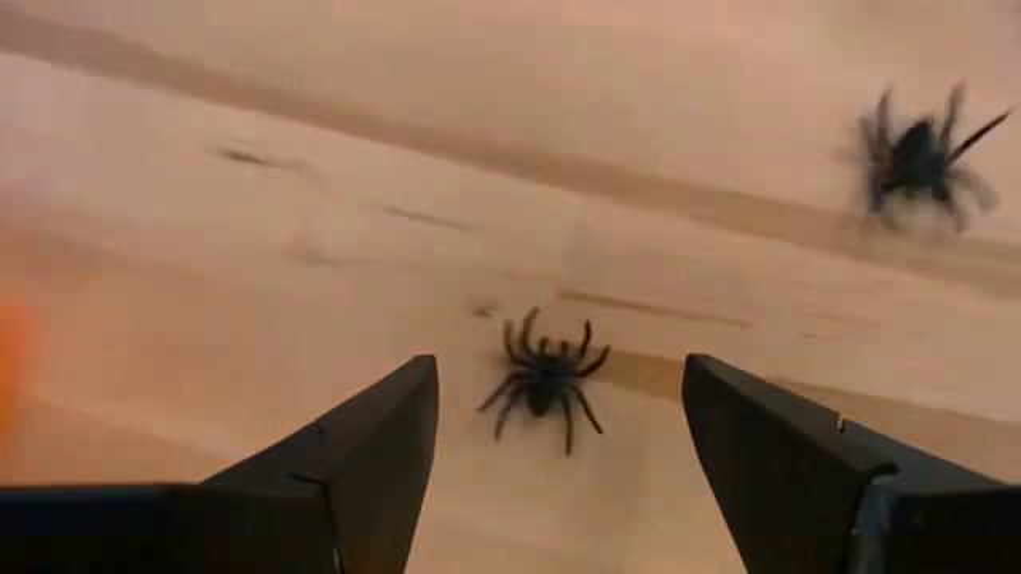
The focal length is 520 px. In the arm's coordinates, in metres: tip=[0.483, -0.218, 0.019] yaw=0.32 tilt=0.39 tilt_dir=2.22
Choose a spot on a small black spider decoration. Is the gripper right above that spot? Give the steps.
Small black spider decoration: at (547, 373)
Where the gripper would land: (573, 363)
Gap right in the picture ≈ -0.006 m
Gap up in the picture ≈ -0.003 m
Picture right, in the arm's axes = (cos(yaw), sin(yaw)) = (cos(0.32), sin(0.32)) = (0.949, 0.315)
Picture up, in the arm's axes = (-sin(yaw), cos(yaw)) = (-0.315, 0.949)
Move = gap right × picture right + gap up × picture up = -0.006 × (0.949, 0.315) + (-0.003) × (-0.315, 0.949) = (-0.005, -0.005) m
New position = tip + move = (0.483, -0.218) + (-0.005, -0.005) = (0.478, -0.223) m
Length of the move = √((-0.005)² + (-0.005)²) = 0.007 m
Lined up (within 0.02 m)? 0.007 < 0.02, so yes
